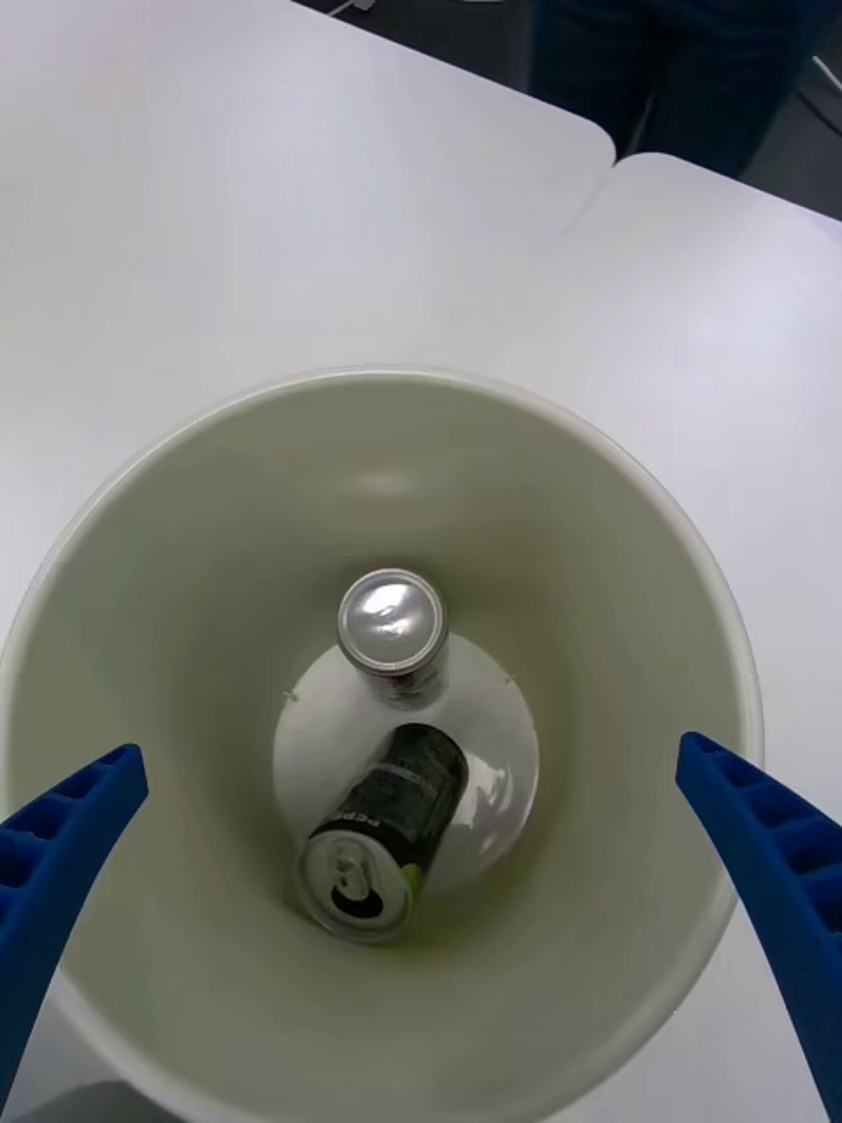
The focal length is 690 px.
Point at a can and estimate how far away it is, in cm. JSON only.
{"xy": [399, 634], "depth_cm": 31.1}
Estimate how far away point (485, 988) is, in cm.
23.2
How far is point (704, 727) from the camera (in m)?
0.199
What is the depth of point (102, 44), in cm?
60.1
